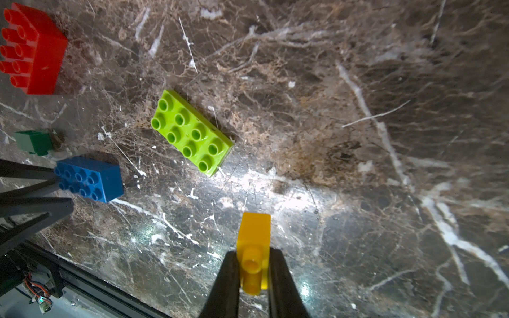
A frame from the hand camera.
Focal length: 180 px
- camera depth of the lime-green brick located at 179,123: 13 cm
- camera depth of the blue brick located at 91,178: 17 cm
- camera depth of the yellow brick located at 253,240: 8 cm
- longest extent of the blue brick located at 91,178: 7 cm
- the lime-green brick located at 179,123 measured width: 3 cm
